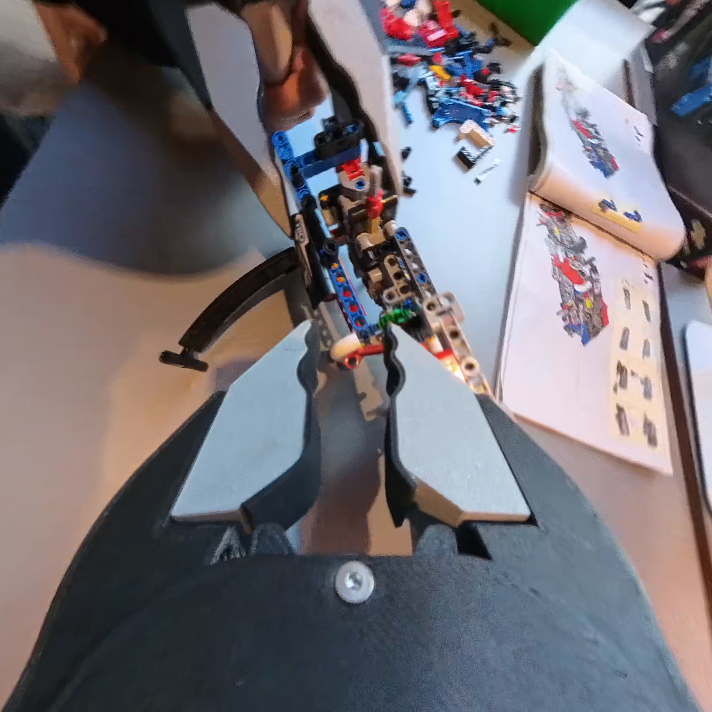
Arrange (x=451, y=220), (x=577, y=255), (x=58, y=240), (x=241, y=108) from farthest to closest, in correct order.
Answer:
(x=577, y=255), (x=451, y=220), (x=58, y=240), (x=241, y=108)

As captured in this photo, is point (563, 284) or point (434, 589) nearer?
point (434, 589)

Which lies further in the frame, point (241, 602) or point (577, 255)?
point (577, 255)

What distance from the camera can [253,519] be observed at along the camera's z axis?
63 millimetres

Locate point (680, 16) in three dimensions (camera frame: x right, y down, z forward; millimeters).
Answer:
(495, -517, 507)

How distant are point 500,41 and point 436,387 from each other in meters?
0.536

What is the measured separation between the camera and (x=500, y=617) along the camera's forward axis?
0.046 metres

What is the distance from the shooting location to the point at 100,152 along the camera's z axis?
224 millimetres

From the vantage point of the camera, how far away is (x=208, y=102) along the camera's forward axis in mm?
151

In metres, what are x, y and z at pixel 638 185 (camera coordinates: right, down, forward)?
(0.339, -0.204, 0.398)

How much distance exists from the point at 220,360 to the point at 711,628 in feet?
1.504

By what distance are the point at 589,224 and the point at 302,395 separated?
428 millimetres

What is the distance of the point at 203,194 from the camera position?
0.240 meters

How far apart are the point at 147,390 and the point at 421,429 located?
0.595 ft

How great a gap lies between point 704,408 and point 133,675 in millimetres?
506

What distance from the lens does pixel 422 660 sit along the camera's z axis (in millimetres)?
42

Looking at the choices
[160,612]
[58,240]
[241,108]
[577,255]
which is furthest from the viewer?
[577,255]

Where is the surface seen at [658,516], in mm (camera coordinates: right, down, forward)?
(271, 145, 294)

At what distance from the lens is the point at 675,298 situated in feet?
1.303

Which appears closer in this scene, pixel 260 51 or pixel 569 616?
pixel 569 616

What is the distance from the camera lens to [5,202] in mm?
197

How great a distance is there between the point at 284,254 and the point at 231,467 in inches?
5.93

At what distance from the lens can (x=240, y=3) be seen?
0.157 m
